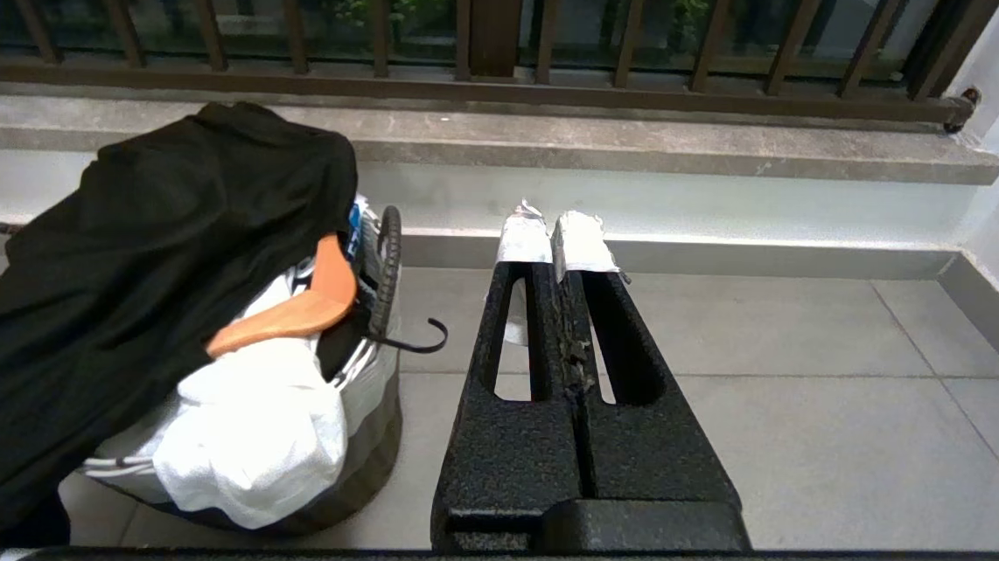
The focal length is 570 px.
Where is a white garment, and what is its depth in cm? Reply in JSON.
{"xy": [252, 442], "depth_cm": 38.5}
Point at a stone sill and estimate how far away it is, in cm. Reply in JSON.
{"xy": [408, 132], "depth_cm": 85.1}
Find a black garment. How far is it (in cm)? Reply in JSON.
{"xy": [206, 204], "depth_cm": 50.5}
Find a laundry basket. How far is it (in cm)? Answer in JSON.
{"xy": [365, 381], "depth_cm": 48.0}
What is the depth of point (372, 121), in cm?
86.5
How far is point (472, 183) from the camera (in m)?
0.921
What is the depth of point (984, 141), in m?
0.863
